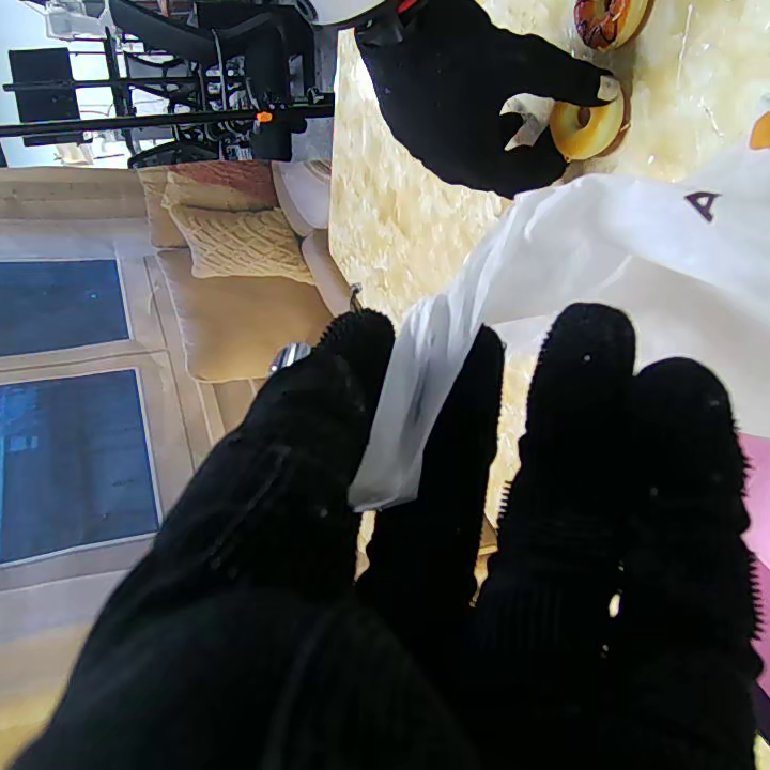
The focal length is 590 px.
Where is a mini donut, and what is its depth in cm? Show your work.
Location: (584, 140)
Endpoints: (552, 133), (623, 124)
Size in pixels = √((623 − 552)² + (133 − 124)²) = 72 px
Physical size ≈ 4.2 cm
Depth = focal length × physical size / size in pixels = 590 × 4.2 / 72 = 34.4 cm
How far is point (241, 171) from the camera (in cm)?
112.1
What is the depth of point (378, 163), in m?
0.700
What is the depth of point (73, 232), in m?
0.921
